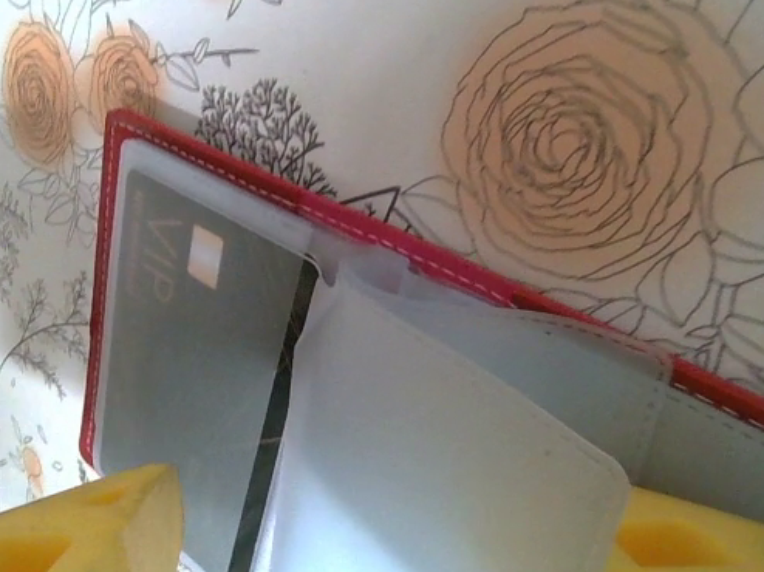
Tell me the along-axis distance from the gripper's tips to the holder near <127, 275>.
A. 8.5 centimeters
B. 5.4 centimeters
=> B.
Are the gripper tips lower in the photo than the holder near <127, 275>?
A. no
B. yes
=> B.
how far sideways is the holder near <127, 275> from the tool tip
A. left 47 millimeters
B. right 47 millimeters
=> A.
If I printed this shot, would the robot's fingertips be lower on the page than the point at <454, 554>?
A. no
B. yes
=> A.
